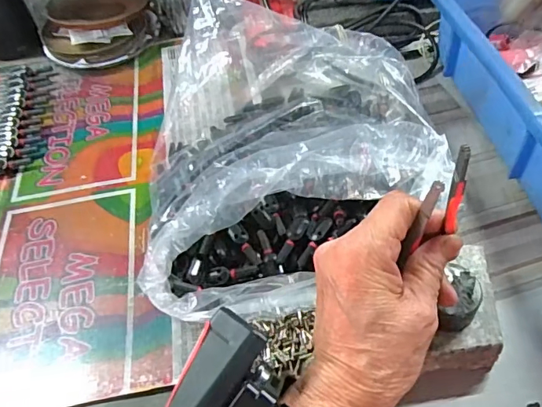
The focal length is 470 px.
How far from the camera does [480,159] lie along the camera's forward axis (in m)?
0.420

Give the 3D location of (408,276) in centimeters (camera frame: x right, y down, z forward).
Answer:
(7.3, 3.8, 24.5)

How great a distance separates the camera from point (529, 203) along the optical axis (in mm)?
375

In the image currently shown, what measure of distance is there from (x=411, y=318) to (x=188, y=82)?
0.275 m

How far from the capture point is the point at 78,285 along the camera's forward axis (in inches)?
14.52

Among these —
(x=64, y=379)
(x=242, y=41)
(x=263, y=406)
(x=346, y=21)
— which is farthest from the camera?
(x=346, y=21)

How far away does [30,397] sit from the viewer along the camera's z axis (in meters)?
0.315

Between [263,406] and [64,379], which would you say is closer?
[263,406]

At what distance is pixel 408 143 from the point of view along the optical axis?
0.342 meters

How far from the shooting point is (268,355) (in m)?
0.308

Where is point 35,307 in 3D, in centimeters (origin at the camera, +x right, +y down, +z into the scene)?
(-17.0, 7.5, 36.0)

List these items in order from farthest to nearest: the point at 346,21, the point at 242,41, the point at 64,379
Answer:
the point at 346,21 → the point at 242,41 → the point at 64,379

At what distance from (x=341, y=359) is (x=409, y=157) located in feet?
0.574

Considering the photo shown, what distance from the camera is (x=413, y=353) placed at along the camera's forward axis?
227 millimetres

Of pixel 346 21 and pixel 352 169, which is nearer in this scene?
pixel 352 169

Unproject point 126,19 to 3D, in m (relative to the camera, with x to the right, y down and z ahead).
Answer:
(-0.162, -0.211, 0.541)

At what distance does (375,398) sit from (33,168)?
0.376m

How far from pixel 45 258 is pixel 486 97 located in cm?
39.9

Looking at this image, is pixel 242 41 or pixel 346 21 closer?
pixel 242 41

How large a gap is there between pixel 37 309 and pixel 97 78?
0.943ft

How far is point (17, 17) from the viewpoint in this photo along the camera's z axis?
0.560 meters

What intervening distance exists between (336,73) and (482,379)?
1.067ft

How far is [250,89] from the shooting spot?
492 mm
